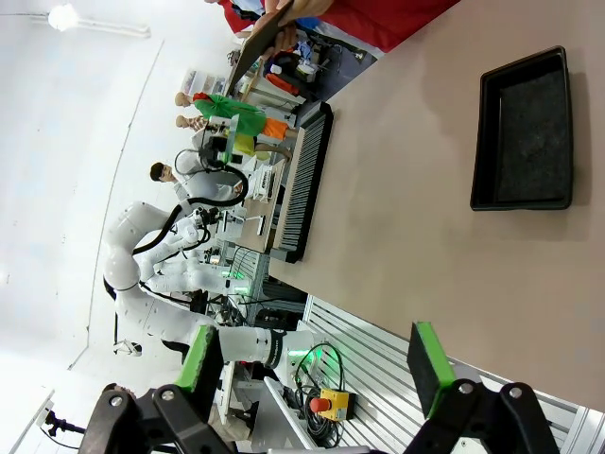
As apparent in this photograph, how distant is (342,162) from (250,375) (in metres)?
2.43

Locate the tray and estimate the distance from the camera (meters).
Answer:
[524, 132], 0.327 meters

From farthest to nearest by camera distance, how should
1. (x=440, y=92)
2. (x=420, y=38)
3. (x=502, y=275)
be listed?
(x=420, y=38) > (x=440, y=92) > (x=502, y=275)

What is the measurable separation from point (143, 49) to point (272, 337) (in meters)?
5.43

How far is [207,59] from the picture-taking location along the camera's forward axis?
491.6 cm

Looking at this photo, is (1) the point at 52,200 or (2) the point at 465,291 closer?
(2) the point at 465,291

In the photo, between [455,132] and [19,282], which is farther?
[19,282]

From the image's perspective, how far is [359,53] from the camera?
10.452 feet

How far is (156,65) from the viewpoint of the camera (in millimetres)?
4640

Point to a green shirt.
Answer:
(235,113)

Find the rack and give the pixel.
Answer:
[305, 179]

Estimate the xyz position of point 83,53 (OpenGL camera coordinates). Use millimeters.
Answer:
(-3588, 2950, -4139)

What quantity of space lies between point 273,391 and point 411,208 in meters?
0.91

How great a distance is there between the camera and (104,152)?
14.882 ft

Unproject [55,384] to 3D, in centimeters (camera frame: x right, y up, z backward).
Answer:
(-316.0, -189.9, -318.9)

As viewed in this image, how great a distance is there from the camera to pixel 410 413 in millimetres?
605

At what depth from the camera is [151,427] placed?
94 mm

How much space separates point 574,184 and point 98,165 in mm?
5572

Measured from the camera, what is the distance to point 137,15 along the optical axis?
159.50 inches

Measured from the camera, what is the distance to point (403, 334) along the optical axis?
49.1 centimetres
